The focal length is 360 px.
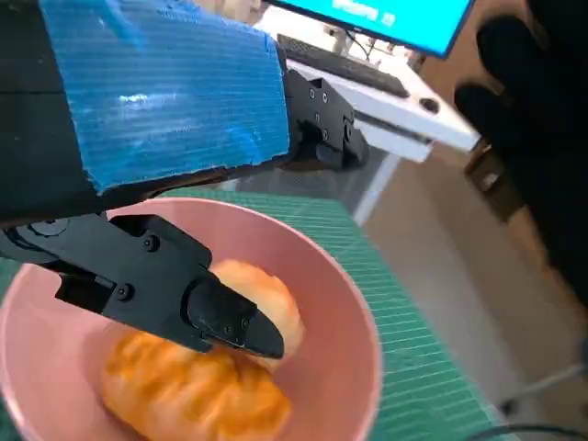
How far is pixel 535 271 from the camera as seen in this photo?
6.781ft

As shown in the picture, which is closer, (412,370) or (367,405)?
(367,405)

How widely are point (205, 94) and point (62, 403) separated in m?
0.175

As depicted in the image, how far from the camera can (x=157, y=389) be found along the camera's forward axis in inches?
7.02

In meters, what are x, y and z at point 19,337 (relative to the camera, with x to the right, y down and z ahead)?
(-0.122, 0.051, 0.160)

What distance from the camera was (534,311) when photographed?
1.755 meters

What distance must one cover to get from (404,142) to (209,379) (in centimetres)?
96.5

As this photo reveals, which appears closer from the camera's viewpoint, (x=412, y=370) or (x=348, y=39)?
(x=412, y=370)

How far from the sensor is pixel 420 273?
5.602 ft

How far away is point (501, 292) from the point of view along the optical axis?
1.790 metres

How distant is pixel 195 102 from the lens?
60 mm

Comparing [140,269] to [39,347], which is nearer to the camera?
[140,269]

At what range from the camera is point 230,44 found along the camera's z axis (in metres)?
0.065

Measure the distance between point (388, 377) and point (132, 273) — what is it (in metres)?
0.285

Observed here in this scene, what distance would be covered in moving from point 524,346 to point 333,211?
4.919 ft

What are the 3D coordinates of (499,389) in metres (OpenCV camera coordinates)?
(0.760, 0.612, 1.313)

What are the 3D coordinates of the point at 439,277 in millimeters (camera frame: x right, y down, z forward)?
(707, 261, 1730)

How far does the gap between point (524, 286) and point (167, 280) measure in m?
2.239

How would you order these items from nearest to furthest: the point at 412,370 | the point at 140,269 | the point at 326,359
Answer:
the point at 140,269 → the point at 326,359 → the point at 412,370

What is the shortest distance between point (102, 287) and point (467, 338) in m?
1.648

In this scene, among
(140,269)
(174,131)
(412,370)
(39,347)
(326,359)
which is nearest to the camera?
(174,131)

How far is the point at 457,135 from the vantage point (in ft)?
3.312

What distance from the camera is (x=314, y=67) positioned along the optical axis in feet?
3.197
